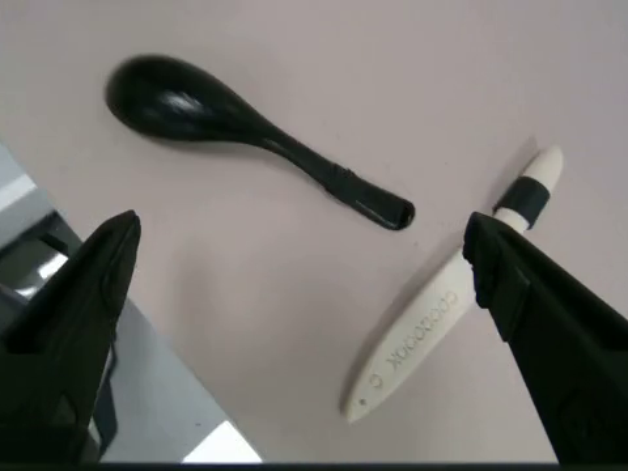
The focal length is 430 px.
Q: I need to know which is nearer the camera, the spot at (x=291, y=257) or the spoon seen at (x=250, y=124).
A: The spoon seen at (x=250, y=124)
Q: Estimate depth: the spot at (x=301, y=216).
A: Approximately 229 millimetres
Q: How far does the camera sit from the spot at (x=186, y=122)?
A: Approximately 189 millimetres
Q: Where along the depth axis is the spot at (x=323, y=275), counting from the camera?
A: Approximately 231 millimetres
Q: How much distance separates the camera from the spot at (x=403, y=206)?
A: Approximately 234 millimetres
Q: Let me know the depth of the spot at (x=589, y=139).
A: Approximately 318 millimetres
